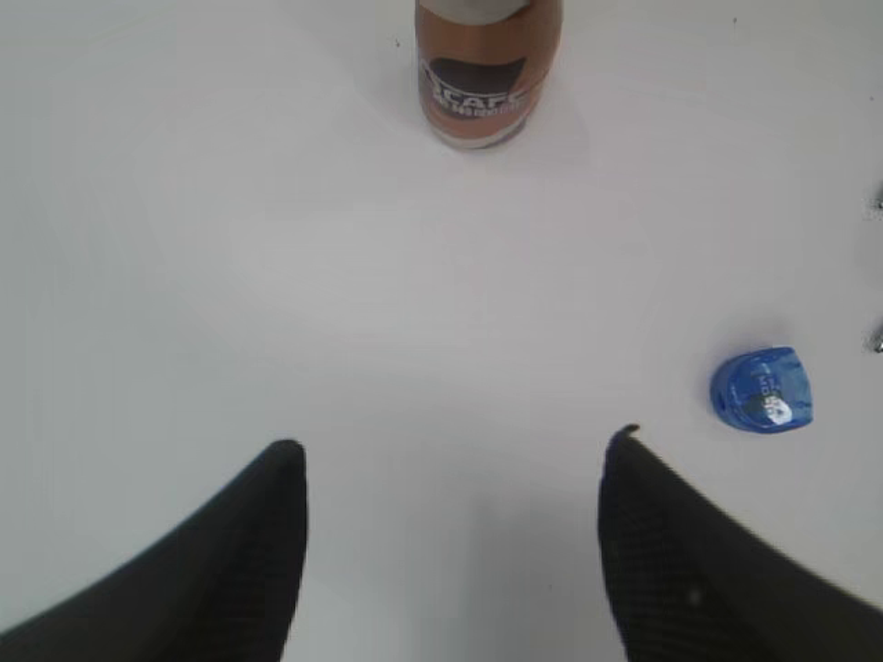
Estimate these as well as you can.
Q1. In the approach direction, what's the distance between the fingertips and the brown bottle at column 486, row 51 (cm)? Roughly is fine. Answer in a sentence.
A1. Depth-wise, along the approach, the brown bottle at column 486, row 51 lies in front of the fingers by 16 centimetres.

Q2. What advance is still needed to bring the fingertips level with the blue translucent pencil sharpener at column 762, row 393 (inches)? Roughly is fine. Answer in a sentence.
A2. The gripper's remaining advance to be level with the blue translucent pencil sharpener at column 762, row 393 is 7 inches.

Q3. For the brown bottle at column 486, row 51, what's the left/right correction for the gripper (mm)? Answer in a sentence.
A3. Centering the tool tip on the brown bottle at column 486, row 51 calls for a sideways translation of 12 millimetres to the right.

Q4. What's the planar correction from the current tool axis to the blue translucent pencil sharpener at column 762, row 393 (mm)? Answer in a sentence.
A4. Aligning the claw with the blue translucent pencil sharpener at column 762, row 393 in the end effector's frame takes 138 millimetres to the right and 71 millimetres down.

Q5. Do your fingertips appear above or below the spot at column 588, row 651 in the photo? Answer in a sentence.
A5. The fingertips appear above the spot at column 588, row 651 in the photo.

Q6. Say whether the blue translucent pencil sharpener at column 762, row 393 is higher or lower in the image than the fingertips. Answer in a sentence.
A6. In the image, the blue translucent pencil sharpener at column 762, row 393 appears higher than the fingertips.

